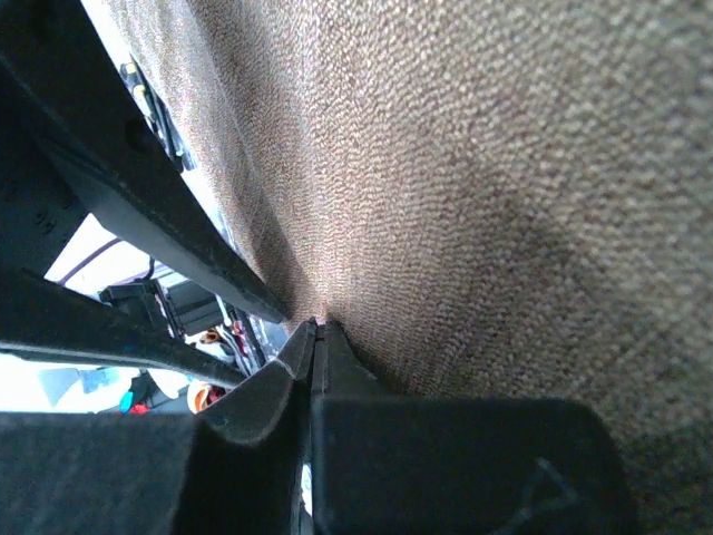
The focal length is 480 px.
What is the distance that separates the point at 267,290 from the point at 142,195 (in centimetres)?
5.6

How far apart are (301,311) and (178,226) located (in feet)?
0.21

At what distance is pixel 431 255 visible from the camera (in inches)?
3.04

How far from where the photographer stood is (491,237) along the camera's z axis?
0.203 ft

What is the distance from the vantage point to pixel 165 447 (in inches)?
1.24

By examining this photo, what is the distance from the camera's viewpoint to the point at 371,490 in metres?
0.03

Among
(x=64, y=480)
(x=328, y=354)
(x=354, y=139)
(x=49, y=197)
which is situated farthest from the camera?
(x=49, y=197)

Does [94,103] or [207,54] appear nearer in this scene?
[94,103]

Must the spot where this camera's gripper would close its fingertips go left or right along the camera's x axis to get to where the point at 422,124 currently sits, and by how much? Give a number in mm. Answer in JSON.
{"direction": "right", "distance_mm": 21}

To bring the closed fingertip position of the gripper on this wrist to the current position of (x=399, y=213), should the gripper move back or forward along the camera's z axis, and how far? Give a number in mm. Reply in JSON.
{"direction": "back", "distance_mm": 67}

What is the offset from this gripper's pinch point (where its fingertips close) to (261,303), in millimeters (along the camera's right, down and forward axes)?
(-20, -7, 13)

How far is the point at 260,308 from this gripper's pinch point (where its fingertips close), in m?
0.03

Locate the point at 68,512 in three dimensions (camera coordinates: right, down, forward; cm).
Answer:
(-1.8, 1.5, 2.8)

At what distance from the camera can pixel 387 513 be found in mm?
29

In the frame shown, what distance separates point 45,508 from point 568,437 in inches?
1.32

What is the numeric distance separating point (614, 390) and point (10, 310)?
0.373ft

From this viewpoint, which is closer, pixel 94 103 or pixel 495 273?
pixel 495 273

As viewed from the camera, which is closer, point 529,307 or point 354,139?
point 529,307

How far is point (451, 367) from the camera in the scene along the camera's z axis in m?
0.09

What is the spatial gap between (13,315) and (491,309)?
10.0cm

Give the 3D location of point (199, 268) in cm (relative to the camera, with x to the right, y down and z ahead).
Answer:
(-4.8, 0.0, 14.6)

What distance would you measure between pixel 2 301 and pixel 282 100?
0.246 feet

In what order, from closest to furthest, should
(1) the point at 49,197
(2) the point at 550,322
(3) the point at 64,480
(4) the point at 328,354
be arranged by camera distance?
(3) the point at 64,480 < (2) the point at 550,322 < (4) the point at 328,354 < (1) the point at 49,197

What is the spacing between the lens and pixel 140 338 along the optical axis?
0.418 ft

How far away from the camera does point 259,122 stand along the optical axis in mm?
136

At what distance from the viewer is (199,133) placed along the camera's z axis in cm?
22.3

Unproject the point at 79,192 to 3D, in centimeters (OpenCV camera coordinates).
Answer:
(-7.8, -2.1, 13.2)
